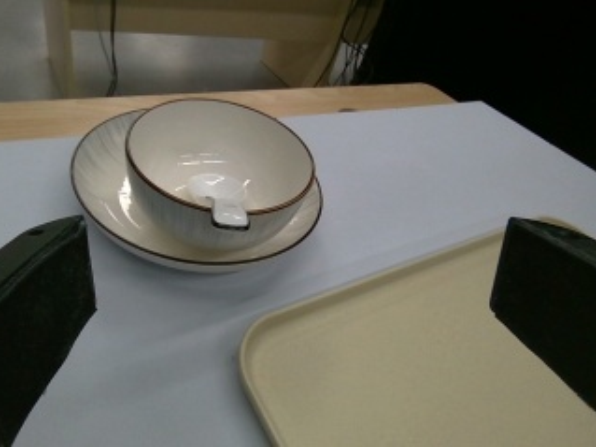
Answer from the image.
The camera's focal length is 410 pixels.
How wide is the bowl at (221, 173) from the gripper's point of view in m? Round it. 0.11 m
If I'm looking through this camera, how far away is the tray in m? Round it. 0.24 m
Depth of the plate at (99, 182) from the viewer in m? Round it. 0.29 m
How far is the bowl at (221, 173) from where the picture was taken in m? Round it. 0.30 m
